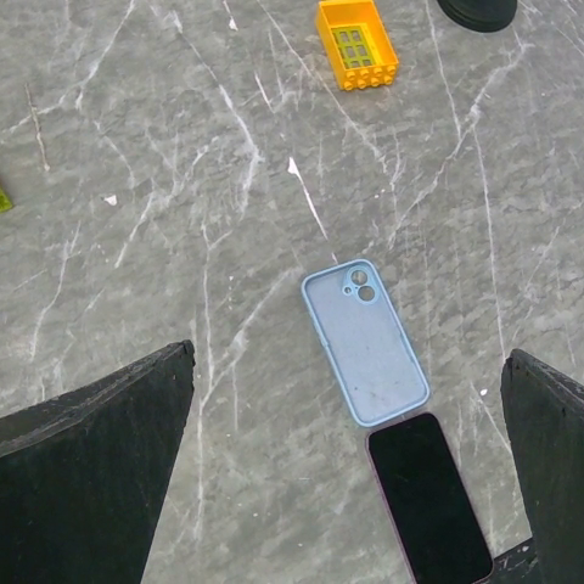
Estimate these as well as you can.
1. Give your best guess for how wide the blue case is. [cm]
7.7cm
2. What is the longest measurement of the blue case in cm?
15.2cm
